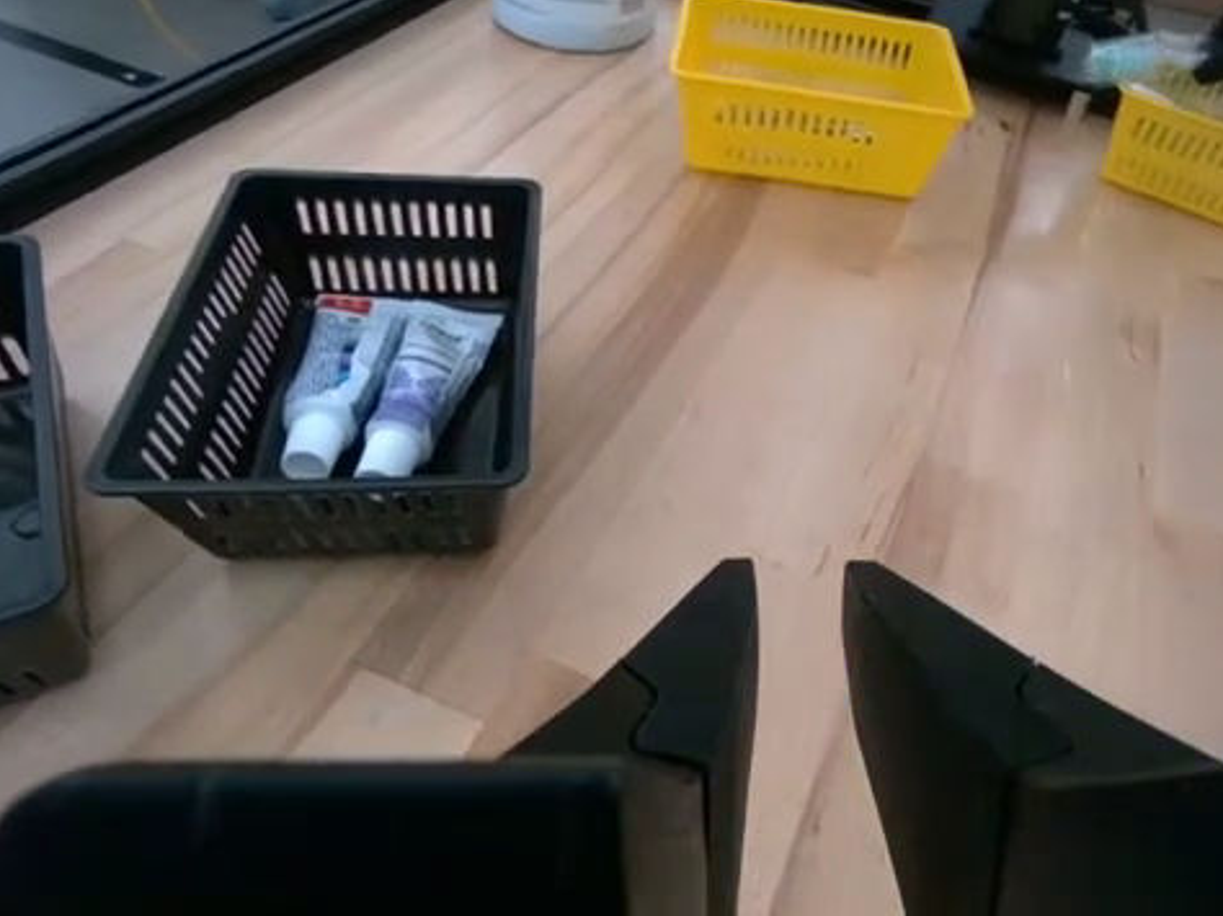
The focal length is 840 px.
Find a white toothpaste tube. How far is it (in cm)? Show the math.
Position in the image: (429, 375)
Opposite edges: (386, 381), (454, 405)
Size in pixels = sqrt((454 - 386)^2 + (405 - 381)^2) = 72 px
Physical size ≈ 2.4 cm
Depth = focal length * physical size / size in pixels = 840 * 2.4 / 72 = 28.0 cm
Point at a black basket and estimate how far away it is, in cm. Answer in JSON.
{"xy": [316, 233], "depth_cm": 32.7}
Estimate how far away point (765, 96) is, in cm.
41.1
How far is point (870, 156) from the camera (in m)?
0.435
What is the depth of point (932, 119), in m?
0.415
